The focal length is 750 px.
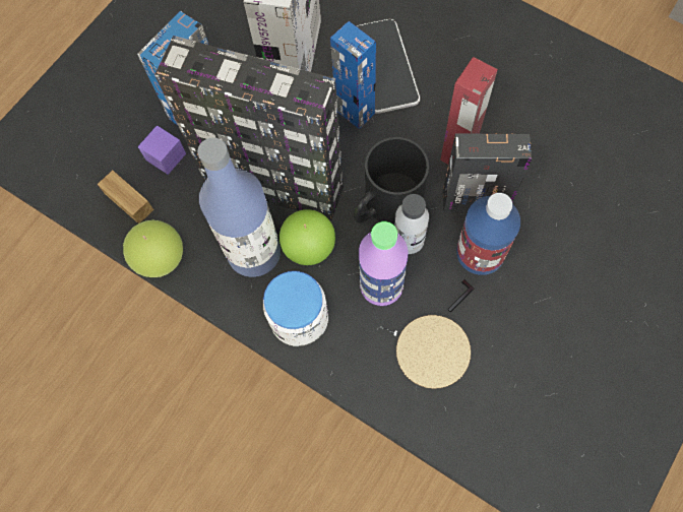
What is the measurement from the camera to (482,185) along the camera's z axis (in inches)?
39.09

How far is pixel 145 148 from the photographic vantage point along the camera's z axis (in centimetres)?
108.5

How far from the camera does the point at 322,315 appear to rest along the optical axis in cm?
95.8

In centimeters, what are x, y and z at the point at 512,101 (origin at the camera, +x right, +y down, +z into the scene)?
(26.3, -23.8, 114.1)

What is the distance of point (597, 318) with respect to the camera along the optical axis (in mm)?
1019

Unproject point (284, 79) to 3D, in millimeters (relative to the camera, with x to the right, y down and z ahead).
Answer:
(-63, -195, 834)

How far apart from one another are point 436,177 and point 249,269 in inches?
12.06

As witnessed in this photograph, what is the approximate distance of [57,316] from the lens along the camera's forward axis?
1.721 m

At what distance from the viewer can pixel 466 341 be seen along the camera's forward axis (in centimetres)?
101.0

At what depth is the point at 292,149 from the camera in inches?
35.75

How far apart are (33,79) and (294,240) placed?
125.5cm

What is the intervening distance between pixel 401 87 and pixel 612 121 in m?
0.325

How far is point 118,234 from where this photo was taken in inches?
42.77

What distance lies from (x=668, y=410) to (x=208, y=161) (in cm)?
67.2

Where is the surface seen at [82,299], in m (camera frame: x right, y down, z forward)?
(-0.587, 0.098, 1.733)

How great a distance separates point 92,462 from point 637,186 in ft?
3.995

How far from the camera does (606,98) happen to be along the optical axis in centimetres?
113.8

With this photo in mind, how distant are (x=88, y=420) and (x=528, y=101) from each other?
3.717 feet
